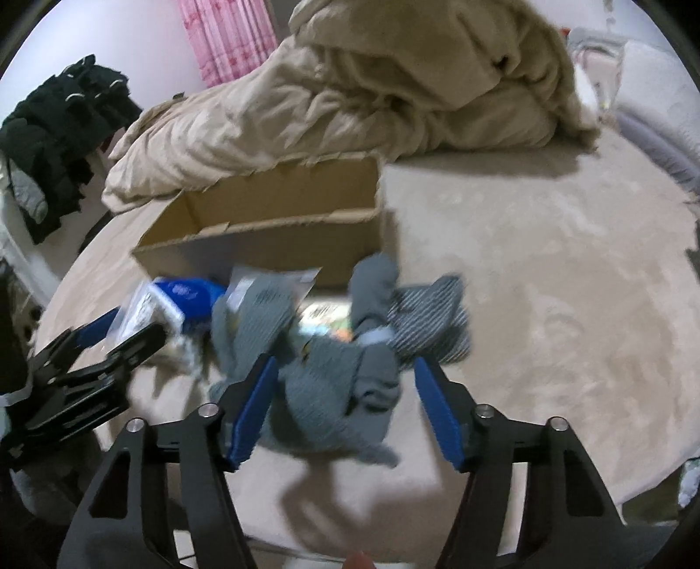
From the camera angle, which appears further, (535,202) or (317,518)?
(535,202)

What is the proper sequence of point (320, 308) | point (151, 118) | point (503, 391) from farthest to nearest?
point (151, 118)
point (320, 308)
point (503, 391)

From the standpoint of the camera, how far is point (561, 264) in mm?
191

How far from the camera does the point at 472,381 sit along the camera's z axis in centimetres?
15.0

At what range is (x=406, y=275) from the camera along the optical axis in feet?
0.729

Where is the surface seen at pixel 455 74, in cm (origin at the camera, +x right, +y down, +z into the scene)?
(14.3, -27.7, 24.8)

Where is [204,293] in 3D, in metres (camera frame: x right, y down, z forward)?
(-0.110, 0.005, 0.192)

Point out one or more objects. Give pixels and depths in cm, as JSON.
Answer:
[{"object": "gray socks", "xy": [337, 376], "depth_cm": 14.2}, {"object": "bed", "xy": [546, 306], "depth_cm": 16.8}]

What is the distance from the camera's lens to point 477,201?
0.275 meters

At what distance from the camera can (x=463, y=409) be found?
7.4 centimetres

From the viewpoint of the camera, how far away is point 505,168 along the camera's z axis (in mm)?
323

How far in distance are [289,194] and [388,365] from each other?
8.67 inches

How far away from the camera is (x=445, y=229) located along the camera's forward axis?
25.1 centimetres

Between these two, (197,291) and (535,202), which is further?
(535,202)

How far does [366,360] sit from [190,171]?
51.0 cm

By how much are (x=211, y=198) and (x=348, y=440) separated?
0.309 metres

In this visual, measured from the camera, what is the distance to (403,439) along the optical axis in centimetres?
13.9

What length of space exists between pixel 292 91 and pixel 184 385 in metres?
0.410
